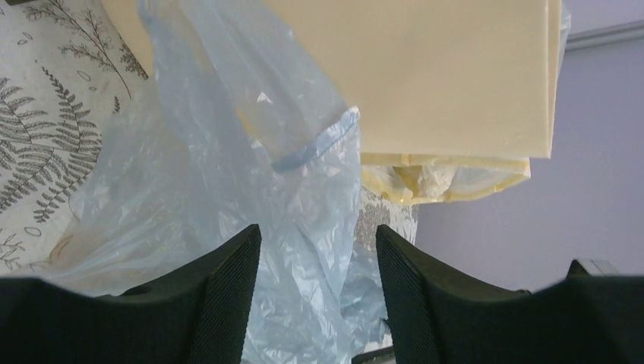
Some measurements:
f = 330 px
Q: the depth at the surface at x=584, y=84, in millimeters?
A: That's 697 mm.
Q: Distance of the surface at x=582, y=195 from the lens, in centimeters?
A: Approximately 65.5 cm.
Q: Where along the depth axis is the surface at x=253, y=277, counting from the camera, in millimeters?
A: About 131 mm.
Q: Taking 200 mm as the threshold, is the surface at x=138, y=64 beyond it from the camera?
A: Yes
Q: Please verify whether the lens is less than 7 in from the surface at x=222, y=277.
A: Yes
